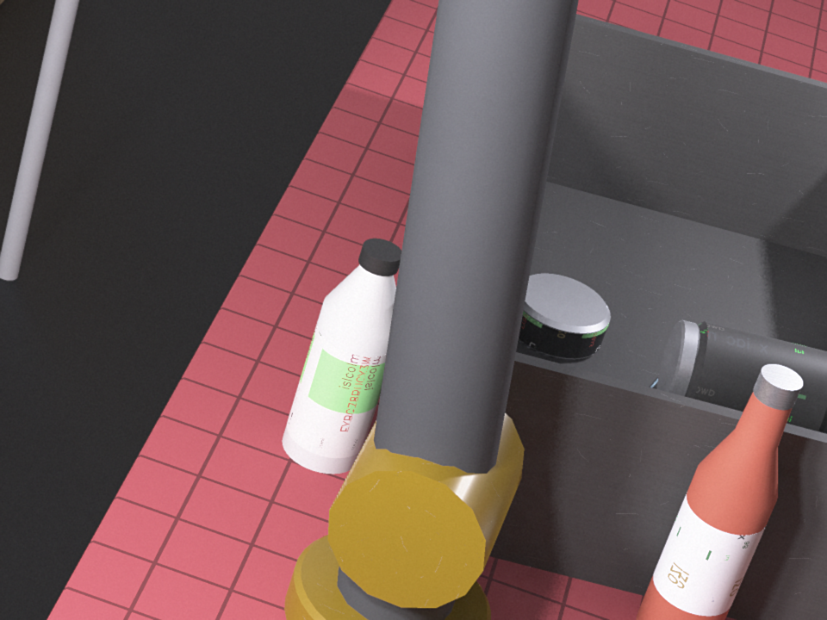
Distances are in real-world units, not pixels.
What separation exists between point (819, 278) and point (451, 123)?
0.905 meters

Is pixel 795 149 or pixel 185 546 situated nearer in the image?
pixel 185 546

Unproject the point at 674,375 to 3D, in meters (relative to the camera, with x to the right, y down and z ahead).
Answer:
(0.209, 0.053, 2.037)

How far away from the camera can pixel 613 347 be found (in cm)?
216.3

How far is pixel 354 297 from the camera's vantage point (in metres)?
1.839

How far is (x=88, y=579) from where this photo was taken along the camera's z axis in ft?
5.682

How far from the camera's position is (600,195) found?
7.814 ft

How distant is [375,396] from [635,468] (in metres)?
0.202

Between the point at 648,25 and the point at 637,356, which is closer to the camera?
the point at 637,356

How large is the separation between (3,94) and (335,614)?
7.174 ft

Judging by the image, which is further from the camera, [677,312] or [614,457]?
[677,312]

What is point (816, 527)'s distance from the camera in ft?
6.052

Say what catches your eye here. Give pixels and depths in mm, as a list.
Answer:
- jar (736, 368): 2036 mm
- bottle (724, 510): 1769 mm

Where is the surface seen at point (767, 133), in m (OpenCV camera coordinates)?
(0.325, -0.163, 2.338)

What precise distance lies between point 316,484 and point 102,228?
169.5cm

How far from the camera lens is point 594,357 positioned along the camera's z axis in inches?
84.28

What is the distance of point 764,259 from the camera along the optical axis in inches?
93.12

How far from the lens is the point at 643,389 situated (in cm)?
179.9
